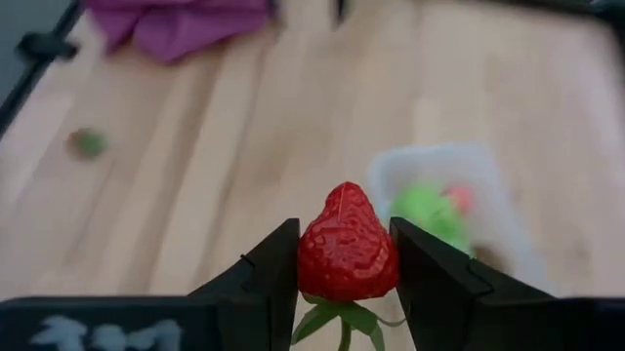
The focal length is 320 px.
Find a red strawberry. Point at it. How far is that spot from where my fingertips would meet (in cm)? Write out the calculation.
Where the fingertips would meet: at (344, 231), depth: about 10.9 cm
Red strawberry: at (348, 257), depth: about 8.4 cm
Ahead = object depth - fingertip depth = 8.4 - 10.9 = -2.5 cm
Right of the fingertips: about -0.1 cm
Down from the fingertips: about 0.3 cm
Total distance = sqrt(ahead^2 + right^2 + down^2) = sqrt((-2.5)^2 + (-0.1)^2 + 0.3^2) = 2.5 cm
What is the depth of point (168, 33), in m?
0.349
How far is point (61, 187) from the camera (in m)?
0.290
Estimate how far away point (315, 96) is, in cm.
35.9
